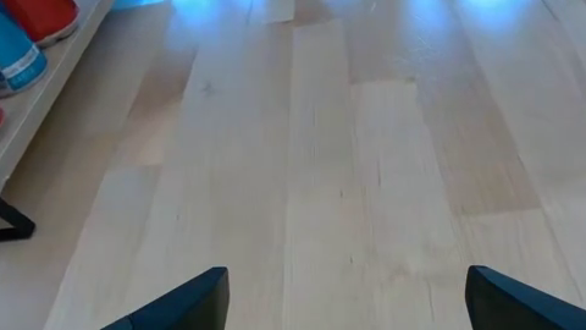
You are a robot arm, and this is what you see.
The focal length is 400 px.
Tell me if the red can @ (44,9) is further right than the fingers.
No

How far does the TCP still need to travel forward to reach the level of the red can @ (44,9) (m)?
0.248

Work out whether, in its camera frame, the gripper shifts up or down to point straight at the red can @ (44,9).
up

